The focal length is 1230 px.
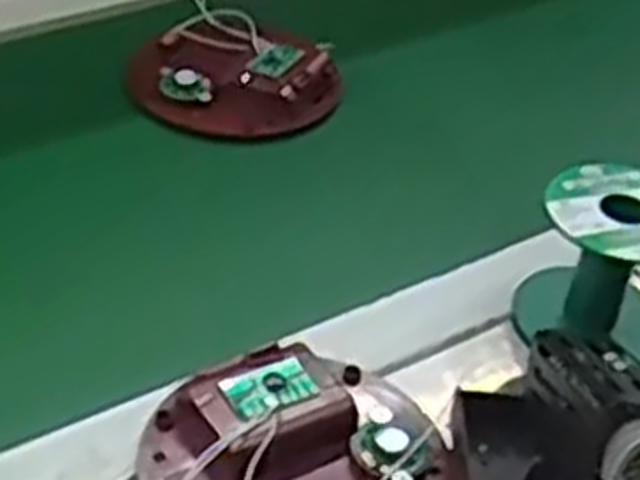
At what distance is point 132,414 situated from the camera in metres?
0.502

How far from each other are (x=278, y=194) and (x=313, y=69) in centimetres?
8.3

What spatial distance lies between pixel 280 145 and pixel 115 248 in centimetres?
10.5

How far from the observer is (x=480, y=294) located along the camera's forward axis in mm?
591

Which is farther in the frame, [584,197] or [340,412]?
[584,197]

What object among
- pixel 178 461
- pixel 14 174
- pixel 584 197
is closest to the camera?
pixel 178 461

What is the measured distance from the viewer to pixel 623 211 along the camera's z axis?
21.23 inches

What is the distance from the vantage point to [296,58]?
0.700m

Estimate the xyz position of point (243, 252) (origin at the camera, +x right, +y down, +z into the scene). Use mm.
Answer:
(-41, 7, 655)

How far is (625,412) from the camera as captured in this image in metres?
0.365

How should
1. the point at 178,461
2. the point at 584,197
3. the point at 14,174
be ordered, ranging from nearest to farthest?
the point at 178,461 → the point at 584,197 → the point at 14,174

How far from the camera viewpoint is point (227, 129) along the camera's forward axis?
2.229 feet

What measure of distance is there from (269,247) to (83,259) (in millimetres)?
99

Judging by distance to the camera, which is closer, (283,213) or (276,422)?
(276,422)

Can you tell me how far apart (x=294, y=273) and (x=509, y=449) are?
0.201m

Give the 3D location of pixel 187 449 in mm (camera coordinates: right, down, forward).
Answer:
(-52, 82, 480)

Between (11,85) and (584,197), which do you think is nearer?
(584,197)

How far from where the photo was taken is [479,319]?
1.918ft

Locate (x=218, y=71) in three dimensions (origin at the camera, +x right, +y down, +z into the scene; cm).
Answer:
(-5.7, -9.5, 69.5)

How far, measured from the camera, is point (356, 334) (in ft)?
1.841

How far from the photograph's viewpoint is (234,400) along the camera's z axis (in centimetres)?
48.4

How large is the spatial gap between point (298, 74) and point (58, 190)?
14.9 centimetres

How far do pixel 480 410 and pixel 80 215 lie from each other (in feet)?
0.851
